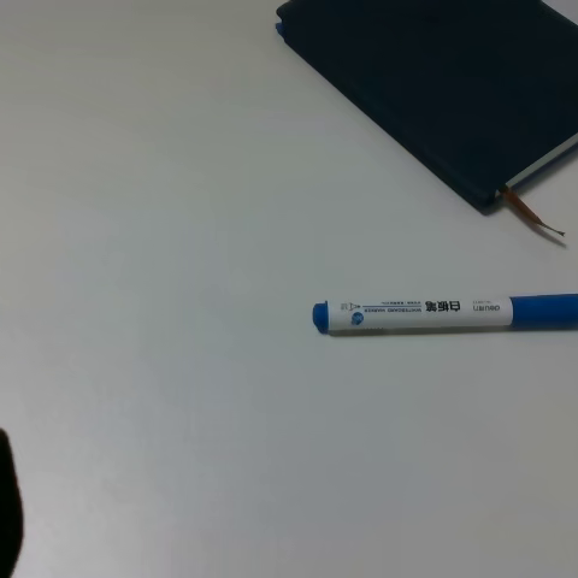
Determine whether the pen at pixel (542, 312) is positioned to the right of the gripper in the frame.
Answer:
Yes
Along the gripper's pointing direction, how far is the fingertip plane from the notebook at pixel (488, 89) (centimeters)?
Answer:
About 38.2 centimeters.
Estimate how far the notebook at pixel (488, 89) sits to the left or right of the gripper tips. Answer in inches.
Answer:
Maybe 4.9 inches right.
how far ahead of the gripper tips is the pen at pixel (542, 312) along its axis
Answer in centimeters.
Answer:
Something like 24.8 centimeters.
